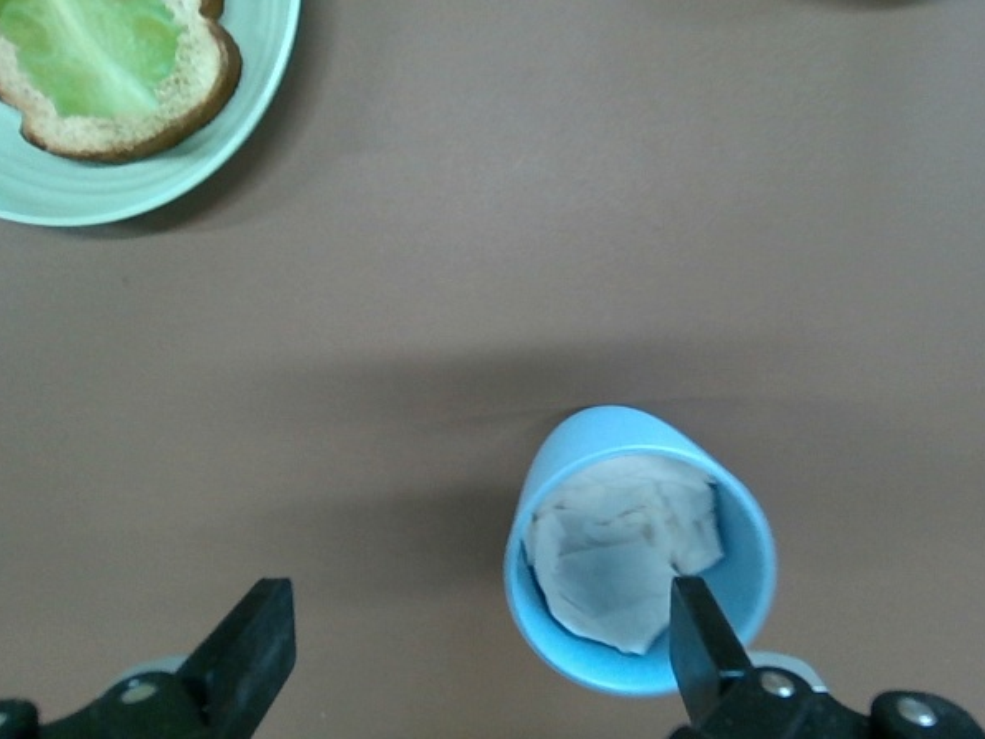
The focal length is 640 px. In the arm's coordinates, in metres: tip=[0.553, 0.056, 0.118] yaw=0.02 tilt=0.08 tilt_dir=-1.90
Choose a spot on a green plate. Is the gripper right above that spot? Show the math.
Green plate: pixel (43, 189)
Where the gripper would land: (508, 442)
Offset right in the image ≈ -0.190 m
Offset up in the image ≈ 0.115 m
Image right, in the arm's axes = (cos(yaw), sin(yaw)) = (cos(0.02), sin(0.02)) = (1.000, 0.020)
Image up, in the arm's axes = (-sin(yaw), cos(yaw)) = (-0.020, 1.000)
Move = offset right * image right + offset up * image up = -0.190 * (1.000, 0.020) + 0.115 * (-0.020, 1.000) = (-0.192, 0.111) m
Target = tip + move = (0.553, 0.056) + (-0.192, 0.111) = (0.361, 0.167) m
Distance to move = sqrt((-0.192)^2 + 0.111^2) = 0.222 m
Lined up (within 0.02 m)? 0.222 >= 0.02, so no
